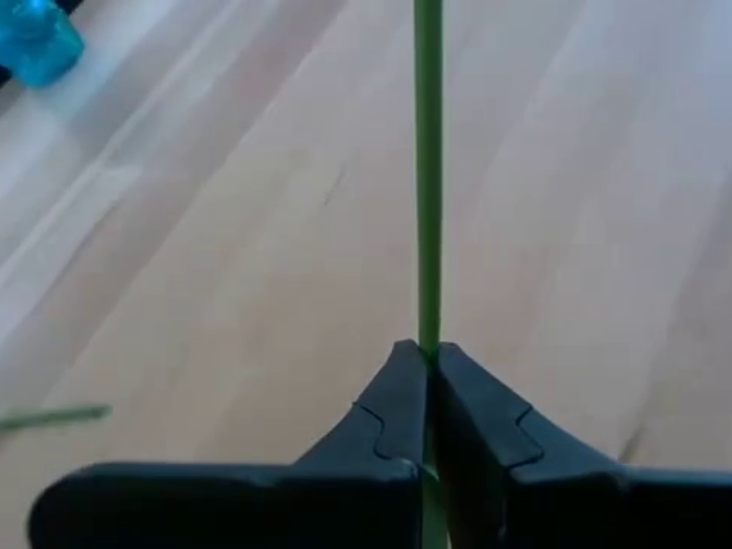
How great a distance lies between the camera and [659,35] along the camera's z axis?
0.247 m

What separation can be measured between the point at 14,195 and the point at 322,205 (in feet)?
0.721

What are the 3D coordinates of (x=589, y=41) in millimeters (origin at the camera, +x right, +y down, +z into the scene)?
(116, -121, 257)

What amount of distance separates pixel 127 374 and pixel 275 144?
0.145 meters

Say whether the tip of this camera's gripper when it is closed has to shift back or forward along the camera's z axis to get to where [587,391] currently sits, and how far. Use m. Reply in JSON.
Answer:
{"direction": "forward", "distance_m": 0.076}

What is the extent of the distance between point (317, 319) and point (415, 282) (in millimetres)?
48

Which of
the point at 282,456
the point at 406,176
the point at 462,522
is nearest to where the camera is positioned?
the point at 462,522

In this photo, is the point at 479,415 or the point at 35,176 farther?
the point at 35,176

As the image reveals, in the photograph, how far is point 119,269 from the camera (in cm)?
27.1

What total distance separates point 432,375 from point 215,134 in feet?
0.831

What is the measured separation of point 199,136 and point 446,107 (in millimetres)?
149

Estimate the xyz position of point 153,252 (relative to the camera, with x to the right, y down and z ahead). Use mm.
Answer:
(-117, -12, 270)

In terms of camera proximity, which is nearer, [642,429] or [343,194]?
[642,429]

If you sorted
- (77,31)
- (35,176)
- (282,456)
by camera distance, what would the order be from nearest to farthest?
(282,456) < (35,176) < (77,31)

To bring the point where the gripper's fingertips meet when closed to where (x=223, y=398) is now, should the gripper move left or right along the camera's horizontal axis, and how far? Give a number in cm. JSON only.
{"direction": "left", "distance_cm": 7.5}

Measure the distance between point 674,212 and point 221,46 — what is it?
290mm

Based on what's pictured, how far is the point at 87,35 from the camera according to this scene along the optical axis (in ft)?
1.254

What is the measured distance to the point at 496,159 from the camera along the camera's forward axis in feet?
0.786

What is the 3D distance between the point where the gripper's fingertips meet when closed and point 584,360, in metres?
0.111

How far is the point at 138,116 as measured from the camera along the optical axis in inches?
12.75

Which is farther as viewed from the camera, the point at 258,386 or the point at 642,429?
the point at 258,386

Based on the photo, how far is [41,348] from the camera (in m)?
0.261

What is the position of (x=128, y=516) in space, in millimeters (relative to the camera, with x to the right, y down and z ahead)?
(-17, 18, 36)

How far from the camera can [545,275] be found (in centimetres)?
20.9

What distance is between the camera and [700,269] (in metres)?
0.194

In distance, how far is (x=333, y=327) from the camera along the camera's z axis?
0.733ft

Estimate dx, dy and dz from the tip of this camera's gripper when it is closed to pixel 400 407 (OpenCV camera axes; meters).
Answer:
(-0.005, 0.000, -0.036)
